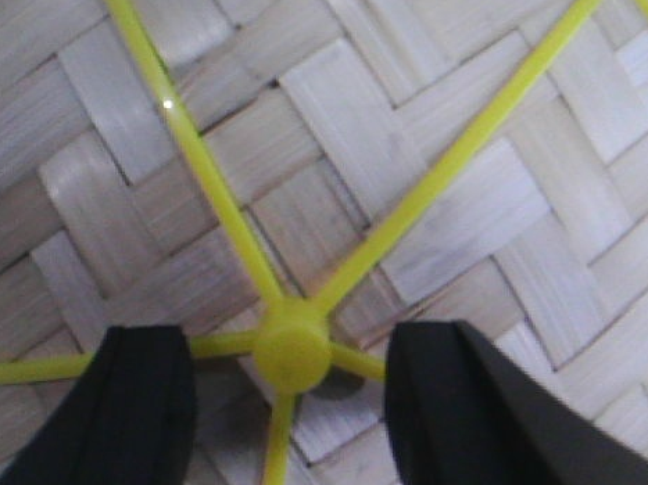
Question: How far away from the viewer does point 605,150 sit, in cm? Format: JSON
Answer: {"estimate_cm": 14.3}

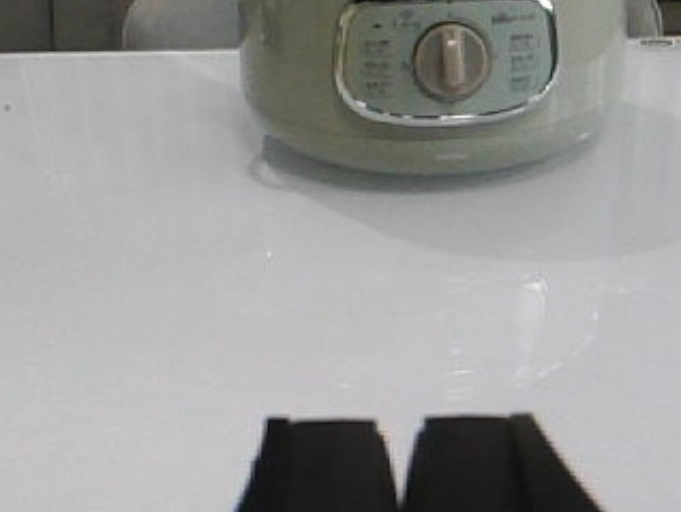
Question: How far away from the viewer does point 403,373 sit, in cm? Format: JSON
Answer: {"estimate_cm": 44.8}

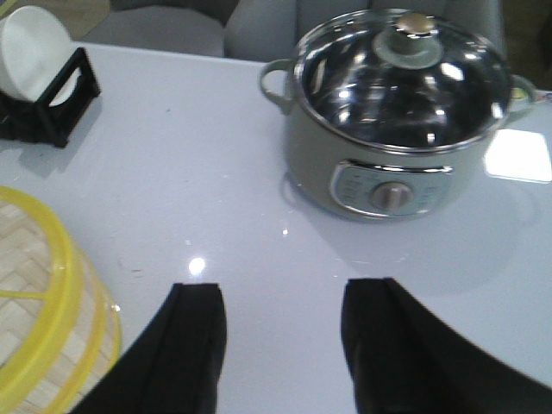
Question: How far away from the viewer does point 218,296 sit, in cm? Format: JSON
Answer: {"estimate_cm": 10.5}

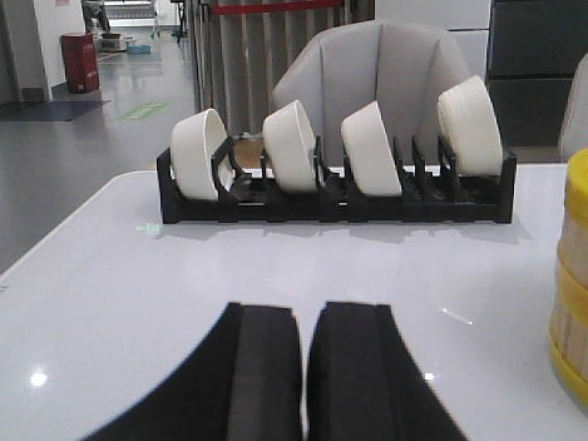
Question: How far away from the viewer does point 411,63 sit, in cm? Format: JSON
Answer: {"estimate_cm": 149.8}

